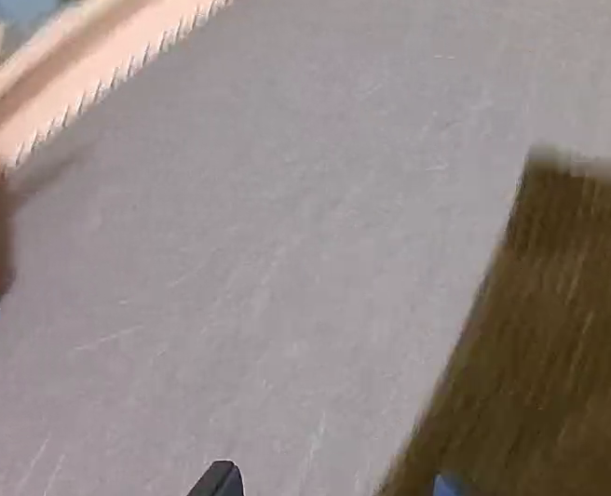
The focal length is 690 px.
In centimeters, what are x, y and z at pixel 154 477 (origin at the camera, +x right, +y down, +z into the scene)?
(-7.8, 11.5, 33.5)

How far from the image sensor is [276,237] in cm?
44.4

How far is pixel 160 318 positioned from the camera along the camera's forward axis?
0.450 metres

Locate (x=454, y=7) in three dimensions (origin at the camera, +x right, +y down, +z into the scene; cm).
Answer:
(12.8, -21.3, 58.0)

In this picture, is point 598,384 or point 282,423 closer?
point 598,384

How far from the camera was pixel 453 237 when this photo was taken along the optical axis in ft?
1.132

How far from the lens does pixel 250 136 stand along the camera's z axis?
60.2 cm

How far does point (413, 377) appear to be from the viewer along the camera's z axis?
0.290m

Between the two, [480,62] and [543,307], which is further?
[480,62]

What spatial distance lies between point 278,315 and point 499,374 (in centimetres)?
15.2

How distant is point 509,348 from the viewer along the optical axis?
26.3 centimetres

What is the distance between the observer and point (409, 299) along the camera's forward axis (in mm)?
328

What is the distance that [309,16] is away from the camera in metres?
0.795

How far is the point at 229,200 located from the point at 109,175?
0.288m

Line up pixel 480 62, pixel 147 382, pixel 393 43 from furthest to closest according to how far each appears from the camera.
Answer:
pixel 393 43 → pixel 480 62 → pixel 147 382

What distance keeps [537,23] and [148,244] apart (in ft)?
1.131

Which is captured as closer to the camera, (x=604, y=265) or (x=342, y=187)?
(x=604, y=265)

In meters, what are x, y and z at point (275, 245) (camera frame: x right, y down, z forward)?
(-0.019, -0.002, 0.436)

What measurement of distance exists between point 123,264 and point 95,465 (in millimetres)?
216

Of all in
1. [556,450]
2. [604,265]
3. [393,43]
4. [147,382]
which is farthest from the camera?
[393,43]

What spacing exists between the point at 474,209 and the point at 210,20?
0.845m

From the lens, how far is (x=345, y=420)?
29.3 cm

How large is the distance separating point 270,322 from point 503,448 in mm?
179
